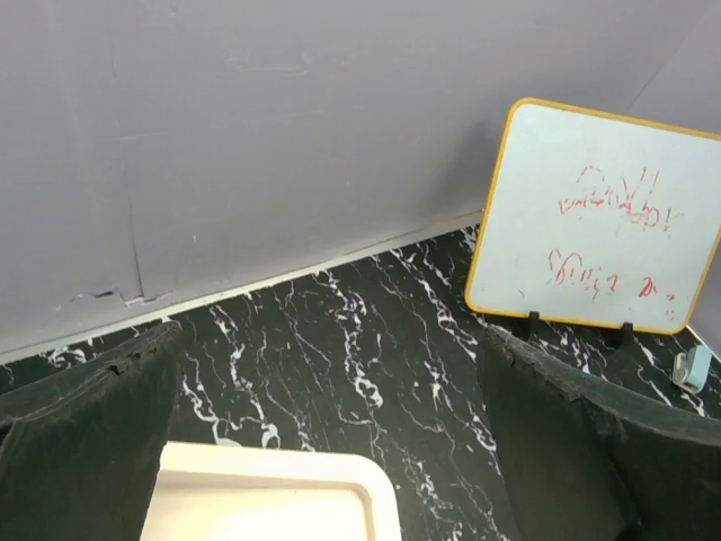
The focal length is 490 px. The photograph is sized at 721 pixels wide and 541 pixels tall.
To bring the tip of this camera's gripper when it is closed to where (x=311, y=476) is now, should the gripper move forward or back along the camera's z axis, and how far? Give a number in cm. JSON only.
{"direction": "forward", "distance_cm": 11.6}

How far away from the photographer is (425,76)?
53.7cm

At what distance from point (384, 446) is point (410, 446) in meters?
0.031

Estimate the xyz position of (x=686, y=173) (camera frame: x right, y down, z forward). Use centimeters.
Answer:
(43.3, -13.0, 66.4)

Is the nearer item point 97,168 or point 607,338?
point 97,168

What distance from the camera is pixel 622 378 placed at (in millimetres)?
694

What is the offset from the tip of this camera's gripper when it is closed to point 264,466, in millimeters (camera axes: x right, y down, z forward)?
(-42, 85, 107)

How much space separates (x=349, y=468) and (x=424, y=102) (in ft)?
1.415

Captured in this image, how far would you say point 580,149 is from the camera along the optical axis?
0.630m

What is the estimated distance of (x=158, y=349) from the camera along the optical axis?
0.414 ft

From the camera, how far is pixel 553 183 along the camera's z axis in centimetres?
63.6

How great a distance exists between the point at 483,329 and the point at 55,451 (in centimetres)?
64.6

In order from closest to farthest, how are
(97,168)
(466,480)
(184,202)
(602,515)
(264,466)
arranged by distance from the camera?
(602,515) < (264,466) < (97,168) < (184,202) < (466,480)

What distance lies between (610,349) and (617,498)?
721 millimetres

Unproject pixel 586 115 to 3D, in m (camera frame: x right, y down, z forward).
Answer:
(0.281, -0.193, 0.620)

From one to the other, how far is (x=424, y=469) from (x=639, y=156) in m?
0.482

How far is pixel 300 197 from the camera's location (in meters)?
0.579

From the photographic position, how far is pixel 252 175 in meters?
0.515

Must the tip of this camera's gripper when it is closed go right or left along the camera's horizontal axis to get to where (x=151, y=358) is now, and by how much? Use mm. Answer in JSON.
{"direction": "left", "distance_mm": 44}

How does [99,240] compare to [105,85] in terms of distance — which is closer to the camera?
[105,85]

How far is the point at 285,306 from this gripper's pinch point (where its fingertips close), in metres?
0.483

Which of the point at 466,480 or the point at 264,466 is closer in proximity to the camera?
the point at 264,466

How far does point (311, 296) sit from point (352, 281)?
0.214ft

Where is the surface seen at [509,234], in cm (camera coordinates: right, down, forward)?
(19.4, -4.6, 64.7)

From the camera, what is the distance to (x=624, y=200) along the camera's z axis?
0.660 m

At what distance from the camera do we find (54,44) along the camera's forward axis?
0.325 metres

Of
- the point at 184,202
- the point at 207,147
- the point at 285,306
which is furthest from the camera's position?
the point at 285,306
